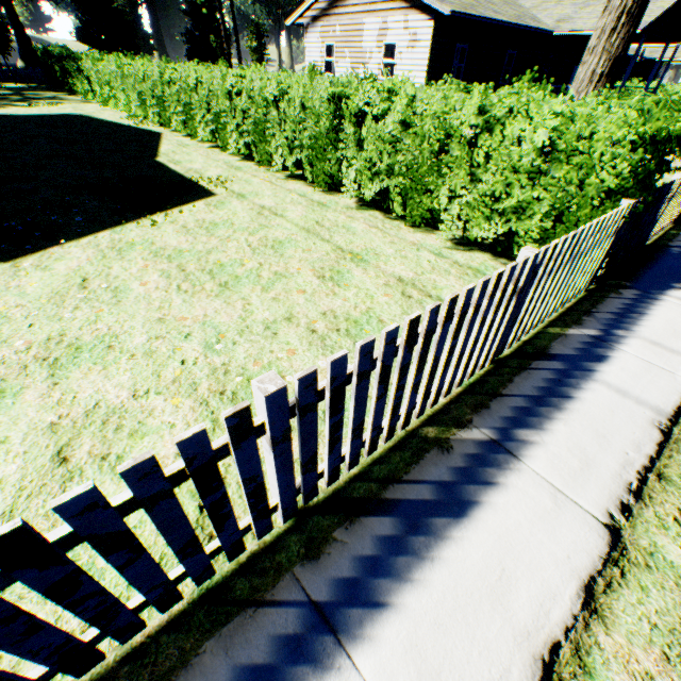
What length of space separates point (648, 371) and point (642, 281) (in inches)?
94.5

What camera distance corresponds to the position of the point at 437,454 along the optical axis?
2662mm

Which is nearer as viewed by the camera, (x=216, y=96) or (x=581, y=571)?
(x=581, y=571)

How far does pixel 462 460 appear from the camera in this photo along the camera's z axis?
8.64 ft

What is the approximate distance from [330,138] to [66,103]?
23755 mm

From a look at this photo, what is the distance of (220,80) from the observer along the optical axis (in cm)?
992

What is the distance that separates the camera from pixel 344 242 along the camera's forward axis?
6074mm

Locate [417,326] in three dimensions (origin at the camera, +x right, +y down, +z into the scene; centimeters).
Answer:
(47, -9, 209)

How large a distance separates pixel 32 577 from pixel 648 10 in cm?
3059

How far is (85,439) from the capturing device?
2.76 m

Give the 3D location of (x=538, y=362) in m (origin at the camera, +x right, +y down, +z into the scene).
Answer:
(2.08, 0.23, 3.57)

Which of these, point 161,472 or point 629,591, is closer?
point 161,472

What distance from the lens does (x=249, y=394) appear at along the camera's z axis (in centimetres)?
321

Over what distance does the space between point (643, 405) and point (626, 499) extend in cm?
117

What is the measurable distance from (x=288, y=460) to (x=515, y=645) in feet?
5.03

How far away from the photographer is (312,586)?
1.96 metres

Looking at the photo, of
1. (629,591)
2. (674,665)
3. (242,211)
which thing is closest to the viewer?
(674,665)

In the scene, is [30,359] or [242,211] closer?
[30,359]

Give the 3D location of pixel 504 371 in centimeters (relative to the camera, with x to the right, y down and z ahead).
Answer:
(165, 32, 342)

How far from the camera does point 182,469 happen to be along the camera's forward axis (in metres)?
1.43

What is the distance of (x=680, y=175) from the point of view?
17.7 ft

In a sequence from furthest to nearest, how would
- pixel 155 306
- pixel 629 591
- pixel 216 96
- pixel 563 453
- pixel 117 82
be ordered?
pixel 117 82, pixel 216 96, pixel 155 306, pixel 563 453, pixel 629 591

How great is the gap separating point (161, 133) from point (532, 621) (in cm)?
1802
